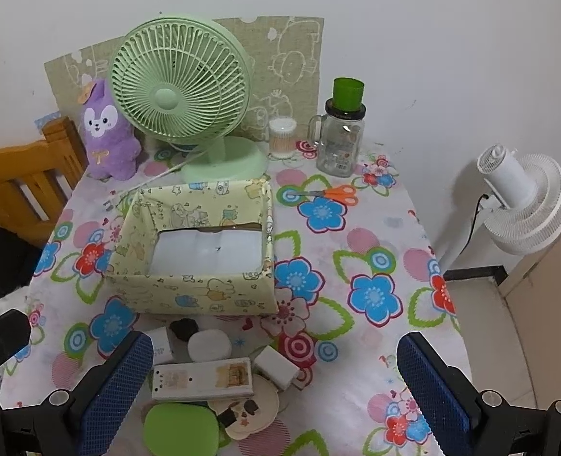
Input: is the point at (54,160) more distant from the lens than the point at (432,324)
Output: yes
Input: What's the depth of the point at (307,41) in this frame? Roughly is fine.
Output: Roughly 50cm.
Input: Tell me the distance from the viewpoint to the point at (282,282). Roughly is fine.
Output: The point at (282,282) sits about 41cm away.
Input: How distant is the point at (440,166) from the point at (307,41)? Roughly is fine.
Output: Approximately 50cm.
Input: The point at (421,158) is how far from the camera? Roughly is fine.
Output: 71cm.
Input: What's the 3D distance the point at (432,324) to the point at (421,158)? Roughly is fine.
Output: Roughly 50cm in a straight line.
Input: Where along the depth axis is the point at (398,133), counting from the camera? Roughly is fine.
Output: Roughly 66cm.
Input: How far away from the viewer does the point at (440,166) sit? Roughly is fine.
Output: About 73cm from the camera.
